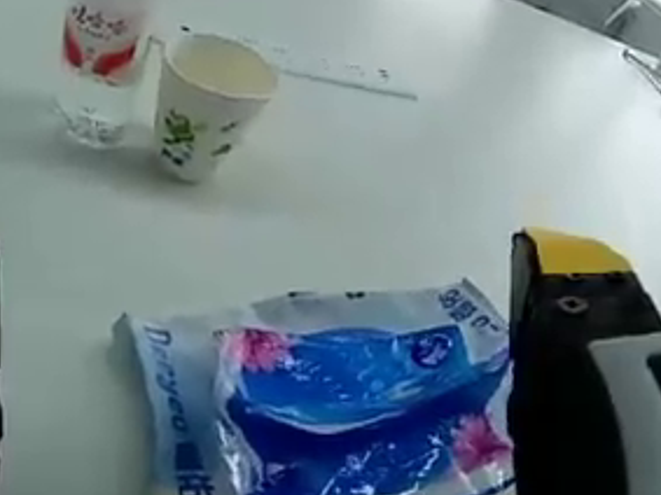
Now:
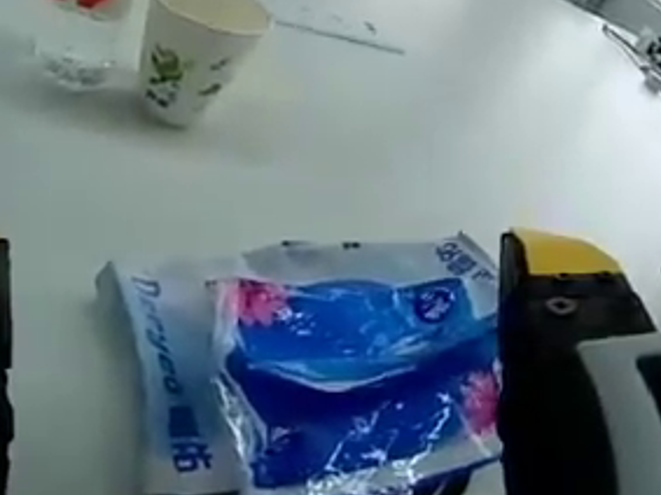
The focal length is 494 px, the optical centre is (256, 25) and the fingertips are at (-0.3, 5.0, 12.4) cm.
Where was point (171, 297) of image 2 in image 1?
[182, 345]
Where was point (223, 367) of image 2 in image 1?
[223, 410]
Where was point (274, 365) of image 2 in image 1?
[269, 409]
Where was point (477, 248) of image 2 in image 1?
[479, 294]
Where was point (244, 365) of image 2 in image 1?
[242, 409]
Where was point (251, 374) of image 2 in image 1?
[248, 417]
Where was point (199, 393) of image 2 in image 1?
[202, 432]
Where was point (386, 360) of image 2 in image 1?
[380, 405]
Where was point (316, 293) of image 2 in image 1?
[318, 341]
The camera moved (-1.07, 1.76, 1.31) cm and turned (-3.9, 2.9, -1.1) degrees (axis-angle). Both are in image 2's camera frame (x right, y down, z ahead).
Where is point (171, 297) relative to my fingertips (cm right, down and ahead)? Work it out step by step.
Match in image 1: (182, 345)
Lens distortion: too large to triangulate
Estimated depth ≈ 18.6 cm
Right of the camera ≈ -3.6 cm
Down from the camera ≈ 11.7 cm
From the fingertips = (right, down, depth) − fingertips = (-3.6, 11.7, 18.6) − (-0.3, 5.0, 12.4) = (-3.3, 6.7, 6.2) cm
Between the fingers? no
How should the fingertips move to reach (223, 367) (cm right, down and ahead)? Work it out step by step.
Match in image 1: (223, 410)
Lens distortion: too large to triangulate
Estimated depth ≈ 13.2 cm
Right of the camera ≈ -1.1 cm
Down from the camera ≈ 11.1 cm
From the fingertips = (right, down, depth) − fingertips = (-1.1, 11.1, 13.2) − (-0.3, 5.0, 12.4) = (-0.8, 6.1, 0.8) cm
Between the fingers? no
